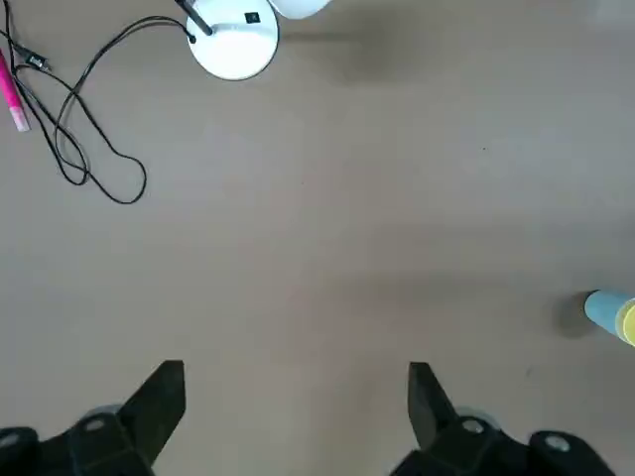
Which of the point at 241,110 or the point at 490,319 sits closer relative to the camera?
the point at 241,110

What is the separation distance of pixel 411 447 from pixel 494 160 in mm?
525

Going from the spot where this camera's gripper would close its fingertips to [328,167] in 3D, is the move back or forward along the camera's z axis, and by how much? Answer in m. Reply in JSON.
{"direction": "forward", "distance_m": 0.472}

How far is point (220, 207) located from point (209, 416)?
0.372 metres

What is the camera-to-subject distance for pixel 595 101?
2.031ft

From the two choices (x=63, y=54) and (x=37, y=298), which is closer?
(x=63, y=54)

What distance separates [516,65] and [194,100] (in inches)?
20.37

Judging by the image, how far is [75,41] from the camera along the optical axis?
59.9 centimetres

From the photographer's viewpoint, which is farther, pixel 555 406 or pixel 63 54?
pixel 555 406

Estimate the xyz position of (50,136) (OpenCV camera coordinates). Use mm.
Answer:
(-436, -174, 617)

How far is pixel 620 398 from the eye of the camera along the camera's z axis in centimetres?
68.4

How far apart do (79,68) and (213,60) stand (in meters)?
0.215

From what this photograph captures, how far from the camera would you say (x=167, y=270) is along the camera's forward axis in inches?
25.47

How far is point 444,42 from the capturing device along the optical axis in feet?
1.986

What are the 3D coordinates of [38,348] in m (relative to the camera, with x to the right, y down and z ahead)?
(-0.488, 0.183, 0.662)

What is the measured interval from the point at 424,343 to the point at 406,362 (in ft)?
0.150

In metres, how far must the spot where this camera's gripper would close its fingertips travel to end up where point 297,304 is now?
0.504

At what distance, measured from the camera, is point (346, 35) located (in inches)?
23.73

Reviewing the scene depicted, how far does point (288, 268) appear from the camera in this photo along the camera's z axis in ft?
2.128

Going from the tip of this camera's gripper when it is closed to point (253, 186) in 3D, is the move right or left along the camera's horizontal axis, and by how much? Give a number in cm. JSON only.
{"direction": "left", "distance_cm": 9.9}

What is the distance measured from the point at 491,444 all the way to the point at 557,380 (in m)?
0.730

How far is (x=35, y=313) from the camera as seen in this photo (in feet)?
2.145

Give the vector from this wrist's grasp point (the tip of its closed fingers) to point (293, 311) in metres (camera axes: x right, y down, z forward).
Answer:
(-0.036, 0.066, 0.502)

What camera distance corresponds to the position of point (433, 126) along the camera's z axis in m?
0.622

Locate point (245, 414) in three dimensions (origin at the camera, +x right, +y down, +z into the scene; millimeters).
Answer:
(-131, 303, 681)
